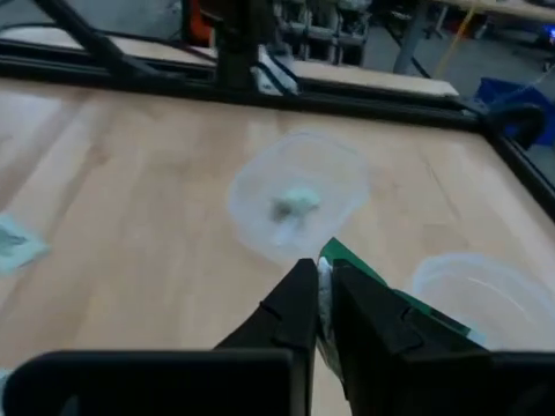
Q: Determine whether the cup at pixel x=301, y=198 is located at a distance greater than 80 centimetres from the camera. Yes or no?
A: No.
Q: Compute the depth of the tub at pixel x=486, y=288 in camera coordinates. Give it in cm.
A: It's roughly 27.0 centimetres from the lens.
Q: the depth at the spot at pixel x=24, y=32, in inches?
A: 21.0 inches from the camera.
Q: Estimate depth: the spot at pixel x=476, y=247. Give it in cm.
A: Roughly 35.2 centimetres.
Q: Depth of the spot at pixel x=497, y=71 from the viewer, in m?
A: It's roughly 3.301 metres from the lens.
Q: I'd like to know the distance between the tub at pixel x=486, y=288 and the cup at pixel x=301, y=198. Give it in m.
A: Best guess: 0.173 metres.
